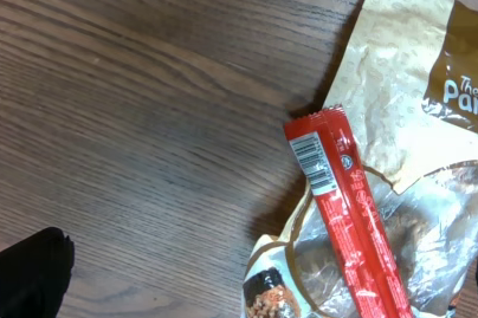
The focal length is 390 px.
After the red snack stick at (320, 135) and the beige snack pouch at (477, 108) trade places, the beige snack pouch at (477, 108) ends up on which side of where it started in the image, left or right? left
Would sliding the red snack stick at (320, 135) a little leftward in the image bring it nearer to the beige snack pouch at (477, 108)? no
